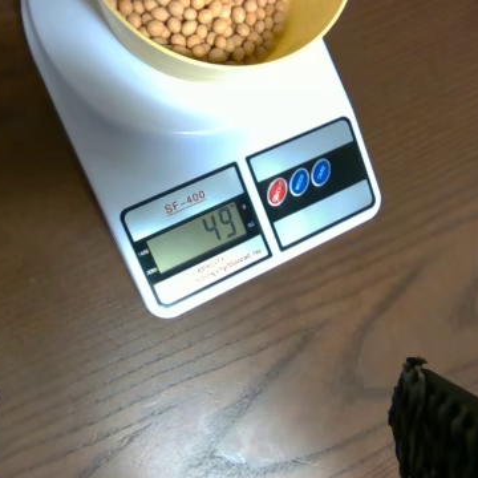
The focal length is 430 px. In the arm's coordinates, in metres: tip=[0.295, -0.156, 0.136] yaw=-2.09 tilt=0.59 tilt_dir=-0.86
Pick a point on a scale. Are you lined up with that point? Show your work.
Scale: pixel (225, 161)
Where the gripper would land: (136, 324)
Gap right in the picture ≈ 0.041 m
Gap up in the picture ≈ 0.087 m
Picture right, in the arm's axes = (cos(yaw), sin(yaw)) = (cos(-2.09), sin(-2.09)) = (-0.496, -0.868)
Picture up, in the arm's axes = (-sin(yaw), cos(yaw)) = (0.868, -0.496)
Move = gap right × picture right + gap up × picture up = 0.041 × (-0.496, -0.868) + 0.087 × (0.868, -0.496) = (0.055, -0.079) m
Goal = tip + move = (0.295, -0.156) + (0.055, -0.079) = (0.350, -0.235) m
Length of the move = √(0.055² + (-0.079)²) = 0.096 m
Lined up (within 0.02 m)? 0.096 ≥ 0.02, so no
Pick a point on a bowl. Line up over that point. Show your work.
Bowl: pixel (319, 19)
Where the gripper would land: (136, 324)
Gap right in the picture ≈ 0.064 m
Gap up in the picture ≈ 0.133 m
Picture right, in the arm's axes = (cos(yaw), sin(yaw)) = (cos(-2.09), sin(-2.09)) = (-0.496, -0.868)
Picture up, in the arm's axes = (-sin(yaw), cos(yaw)) = (0.868, -0.496)
Move = gap right × picture right + gap up × picture up = 0.064 × (-0.496, -0.868) + 0.133 × (0.868, -0.496) = (0.084, -0.122) m
Goal = tip + move = (0.295, -0.156) + (0.084, -0.122) = (0.379, -0.278) m
Length of the move = √(0.084² + (-0.122)²) = 0.148 m
Lined up to begin with (within 0.02 m)? 0.148 ≥ 0.02, so no
